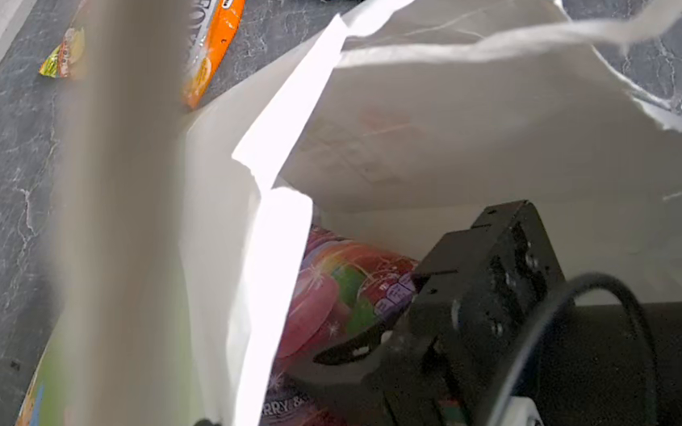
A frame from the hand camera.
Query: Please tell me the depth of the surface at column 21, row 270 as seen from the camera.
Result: Around 38.5 cm
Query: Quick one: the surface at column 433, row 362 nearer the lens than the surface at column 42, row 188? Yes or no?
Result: Yes
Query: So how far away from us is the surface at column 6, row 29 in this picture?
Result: Around 48.3 cm
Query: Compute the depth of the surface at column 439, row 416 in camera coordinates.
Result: Around 15.3 cm
